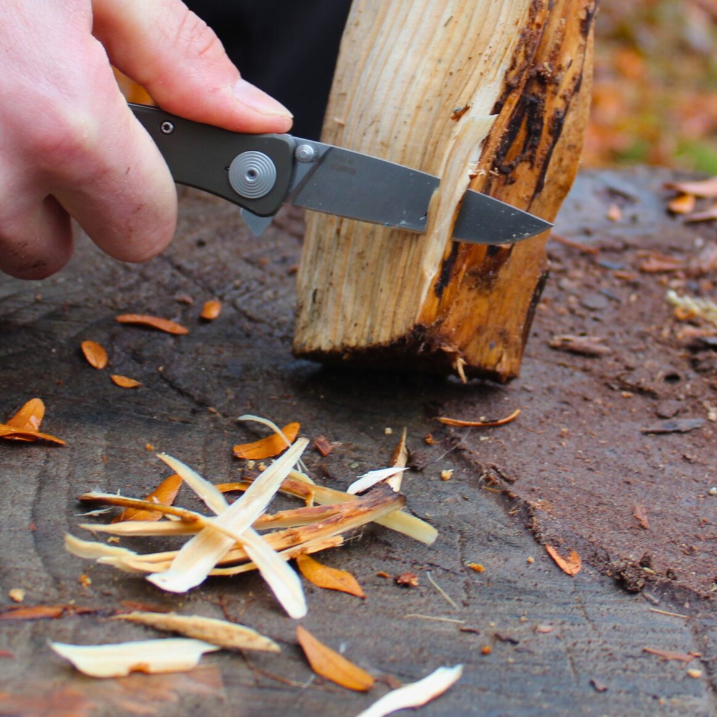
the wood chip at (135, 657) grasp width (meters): 0.006
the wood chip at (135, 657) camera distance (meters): 0.315
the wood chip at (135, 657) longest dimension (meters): 0.031
